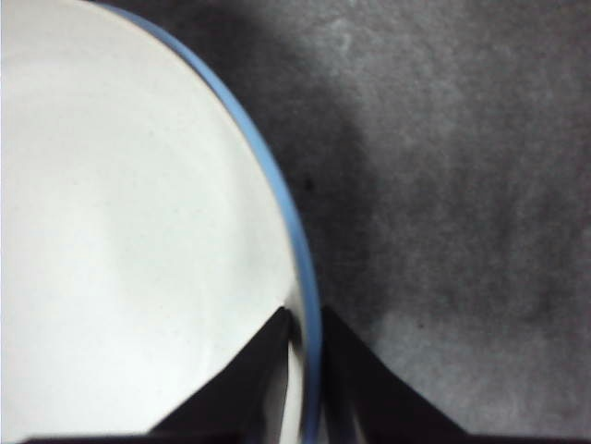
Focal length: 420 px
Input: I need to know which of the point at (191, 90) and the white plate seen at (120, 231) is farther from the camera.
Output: That's the white plate seen at (120, 231).
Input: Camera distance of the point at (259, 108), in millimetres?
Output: Looks like 138 mm.
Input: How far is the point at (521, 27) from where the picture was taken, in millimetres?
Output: Maybe 111 mm.
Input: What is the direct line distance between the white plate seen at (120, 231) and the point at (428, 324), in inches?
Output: About 4.5 in apart.
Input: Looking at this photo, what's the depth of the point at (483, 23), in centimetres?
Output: It's roughly 11.4 cm from the lens.
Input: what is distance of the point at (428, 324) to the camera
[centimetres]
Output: The depth is 12.6 cm.
